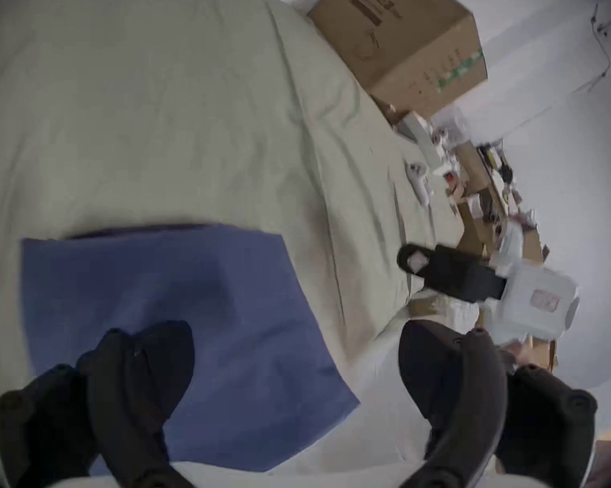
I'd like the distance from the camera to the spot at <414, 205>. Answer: 52.9 cm.
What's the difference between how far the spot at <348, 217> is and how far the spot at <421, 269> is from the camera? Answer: 9.8 cm.
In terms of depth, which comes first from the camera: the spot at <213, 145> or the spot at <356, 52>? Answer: The spot at <213, 145>.
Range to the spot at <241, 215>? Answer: 21.8 cm.
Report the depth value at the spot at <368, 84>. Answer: 64.8 cm.
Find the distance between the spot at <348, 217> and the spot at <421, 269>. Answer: 13.4 cm.
